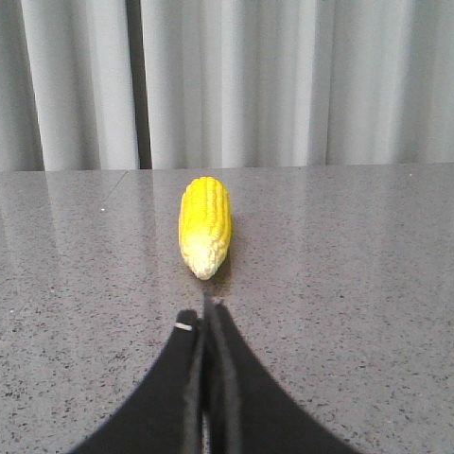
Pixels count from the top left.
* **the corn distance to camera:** 38 cm
